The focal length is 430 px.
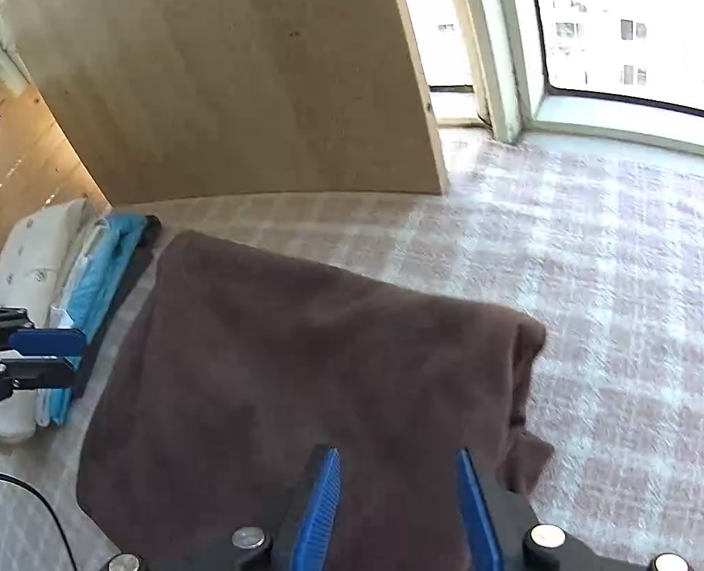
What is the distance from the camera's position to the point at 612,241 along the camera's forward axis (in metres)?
0.241

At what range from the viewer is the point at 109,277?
0.400 metres

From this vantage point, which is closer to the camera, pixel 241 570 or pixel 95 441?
pixel 241 570

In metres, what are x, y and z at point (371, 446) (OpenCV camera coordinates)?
(0.009, 0.079, 0.199)

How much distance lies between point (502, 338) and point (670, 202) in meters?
0.185

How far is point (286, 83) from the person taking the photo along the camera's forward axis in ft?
0.998

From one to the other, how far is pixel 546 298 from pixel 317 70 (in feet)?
0.734

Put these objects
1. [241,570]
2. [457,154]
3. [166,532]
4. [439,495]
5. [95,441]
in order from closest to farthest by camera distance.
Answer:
[241,570], [439,495], [166,532], [95,441], [457,154]

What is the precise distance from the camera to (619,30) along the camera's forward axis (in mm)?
254

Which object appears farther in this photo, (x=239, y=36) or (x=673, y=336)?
(x=239, y=36)

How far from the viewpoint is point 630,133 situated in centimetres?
28.3

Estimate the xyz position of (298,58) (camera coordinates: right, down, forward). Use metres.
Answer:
(-0.043, -0.169, 0.282)

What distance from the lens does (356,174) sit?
1.149 feet

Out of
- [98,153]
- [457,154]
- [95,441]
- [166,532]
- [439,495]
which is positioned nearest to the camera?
[439,495]

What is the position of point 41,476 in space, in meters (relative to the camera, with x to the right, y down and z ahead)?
(-0.326, 0.176, 0.318)

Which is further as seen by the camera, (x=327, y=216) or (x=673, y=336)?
(x=327, y=216)

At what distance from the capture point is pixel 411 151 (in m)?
0.311

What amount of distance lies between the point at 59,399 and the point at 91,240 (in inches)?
6.62

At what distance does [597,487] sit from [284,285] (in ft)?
0.708

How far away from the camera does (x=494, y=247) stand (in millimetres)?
273

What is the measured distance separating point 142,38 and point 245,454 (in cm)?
36.0

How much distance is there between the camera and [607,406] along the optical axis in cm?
18.4
